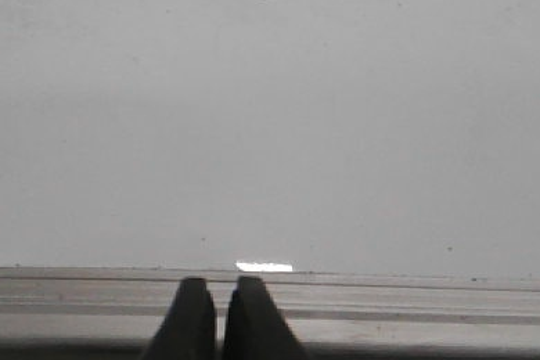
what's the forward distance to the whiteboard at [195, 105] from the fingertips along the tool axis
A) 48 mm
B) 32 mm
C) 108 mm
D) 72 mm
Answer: D) 72 mm
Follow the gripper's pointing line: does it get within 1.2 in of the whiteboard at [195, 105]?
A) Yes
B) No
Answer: A) Yes
